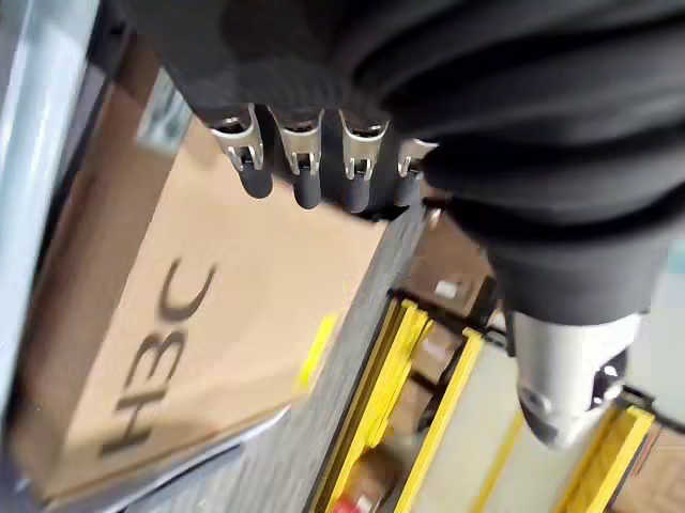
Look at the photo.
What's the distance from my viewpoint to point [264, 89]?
7.7 centimetres or so.
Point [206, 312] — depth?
The depth is 28.1 centimetres.
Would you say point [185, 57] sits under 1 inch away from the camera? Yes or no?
No.
